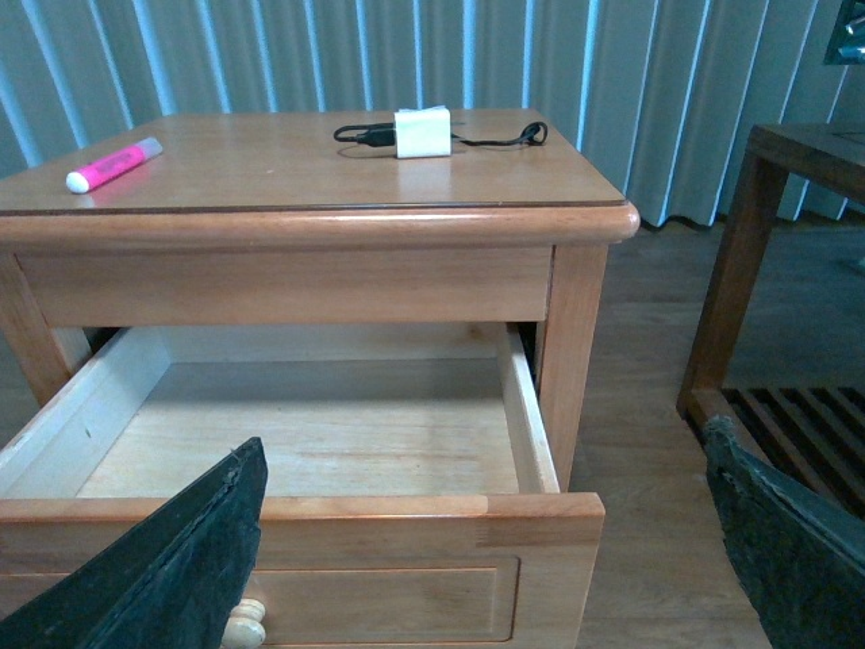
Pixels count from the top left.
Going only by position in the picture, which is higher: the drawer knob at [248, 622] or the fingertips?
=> the fingertips
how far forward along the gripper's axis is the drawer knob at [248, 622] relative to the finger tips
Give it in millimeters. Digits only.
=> 85
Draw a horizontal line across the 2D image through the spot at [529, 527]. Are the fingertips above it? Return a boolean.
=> true
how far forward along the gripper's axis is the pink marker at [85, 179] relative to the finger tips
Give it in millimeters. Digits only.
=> 317
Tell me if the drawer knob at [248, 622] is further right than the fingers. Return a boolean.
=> false
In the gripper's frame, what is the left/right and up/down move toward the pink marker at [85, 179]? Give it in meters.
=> left: 0.264 and down: 0.029
